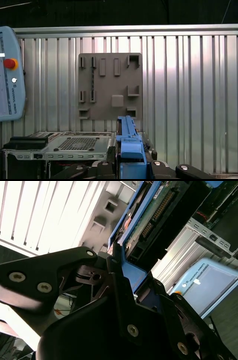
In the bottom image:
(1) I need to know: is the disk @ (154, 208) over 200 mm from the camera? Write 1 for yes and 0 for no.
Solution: 0
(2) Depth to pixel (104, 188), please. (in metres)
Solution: Roughly 0.406 m
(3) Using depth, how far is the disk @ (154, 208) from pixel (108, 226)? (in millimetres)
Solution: Roughly 349 mm
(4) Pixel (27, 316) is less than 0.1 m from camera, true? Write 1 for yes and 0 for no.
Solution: 1
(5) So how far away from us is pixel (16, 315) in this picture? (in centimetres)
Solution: Roughly 6.3 cm
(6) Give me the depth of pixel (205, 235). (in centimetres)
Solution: Roughly 30.9 cm
